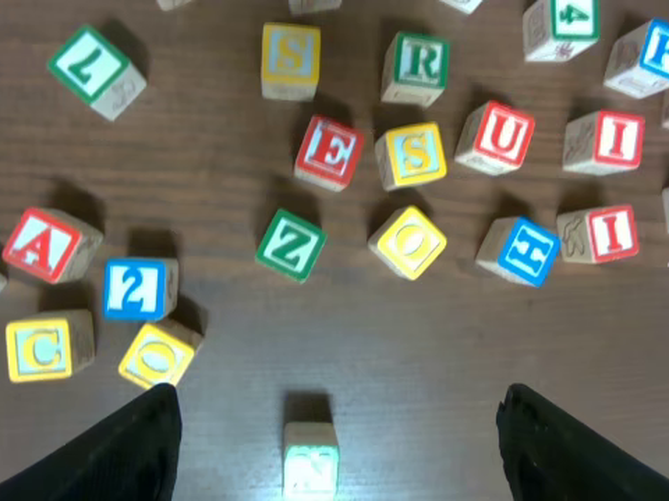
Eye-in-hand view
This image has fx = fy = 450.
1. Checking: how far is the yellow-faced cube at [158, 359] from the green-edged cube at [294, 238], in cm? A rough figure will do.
9 centimetres
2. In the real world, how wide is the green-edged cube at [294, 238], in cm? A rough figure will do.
3 centimetres
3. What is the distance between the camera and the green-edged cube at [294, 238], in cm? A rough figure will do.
24 centimetres
